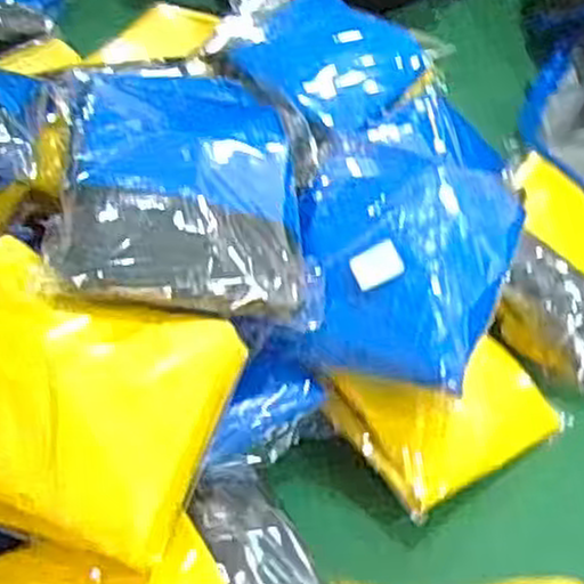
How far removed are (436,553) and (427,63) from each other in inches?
25.87

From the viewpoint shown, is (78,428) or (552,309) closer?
(78,428)

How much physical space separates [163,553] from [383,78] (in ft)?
2.320

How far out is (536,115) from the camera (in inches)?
50.54

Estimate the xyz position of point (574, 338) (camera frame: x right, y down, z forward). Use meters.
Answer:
(0.275, 0.045, 0.890)

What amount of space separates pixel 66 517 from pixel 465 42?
1091mm

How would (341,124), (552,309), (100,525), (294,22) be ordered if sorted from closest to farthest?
(100,525) → (552,309) → (341,124) → (294,22)

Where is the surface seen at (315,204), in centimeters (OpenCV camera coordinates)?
(2.1, -8.0, 82.7)

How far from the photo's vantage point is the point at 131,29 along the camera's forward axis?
5.297ft

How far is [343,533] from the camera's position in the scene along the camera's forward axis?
2.380 feet

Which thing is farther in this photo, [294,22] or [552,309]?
[294,22]

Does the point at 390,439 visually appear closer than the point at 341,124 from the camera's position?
Yes

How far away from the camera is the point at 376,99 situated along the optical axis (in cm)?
110.9

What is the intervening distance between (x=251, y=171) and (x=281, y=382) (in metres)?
0.185

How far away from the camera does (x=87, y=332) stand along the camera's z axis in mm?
677

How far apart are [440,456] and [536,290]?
0.227 m

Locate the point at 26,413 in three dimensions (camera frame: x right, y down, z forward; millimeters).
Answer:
(-189, 87, 646)

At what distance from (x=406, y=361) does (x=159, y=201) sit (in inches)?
9.34

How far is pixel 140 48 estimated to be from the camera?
1.614m

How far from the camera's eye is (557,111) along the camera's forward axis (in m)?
1.301

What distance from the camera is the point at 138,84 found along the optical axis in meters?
0.867

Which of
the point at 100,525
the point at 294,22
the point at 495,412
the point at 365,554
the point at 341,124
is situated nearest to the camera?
the point at 100,525

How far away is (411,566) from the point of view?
73.2cm
